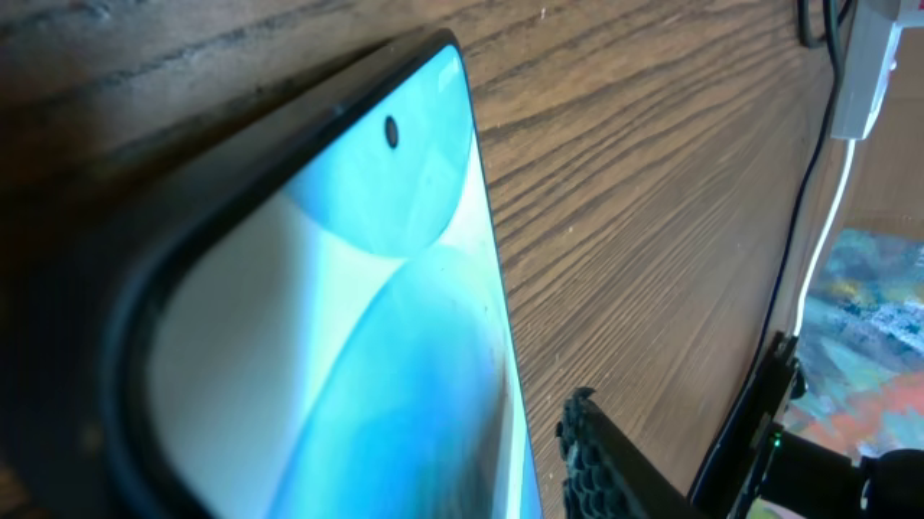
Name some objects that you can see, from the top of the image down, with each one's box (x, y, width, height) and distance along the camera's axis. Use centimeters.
1. white power strip: [832, 0, 92, 140], 34.6 cm
2. black smartphone: [55, 30, 486, 488], 6.7 cm

